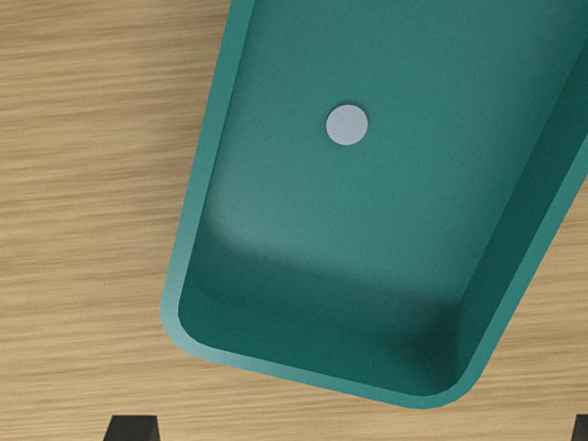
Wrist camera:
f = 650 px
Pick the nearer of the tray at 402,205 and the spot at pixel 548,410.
the tray at 402,205
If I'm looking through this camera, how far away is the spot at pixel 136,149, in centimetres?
29.2 centimetres
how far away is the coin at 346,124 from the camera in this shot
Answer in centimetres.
28.1 centimetres
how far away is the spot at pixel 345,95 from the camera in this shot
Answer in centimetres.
27.7 centimetres
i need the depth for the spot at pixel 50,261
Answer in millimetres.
319 millimetres
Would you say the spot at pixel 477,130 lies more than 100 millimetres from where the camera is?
yep
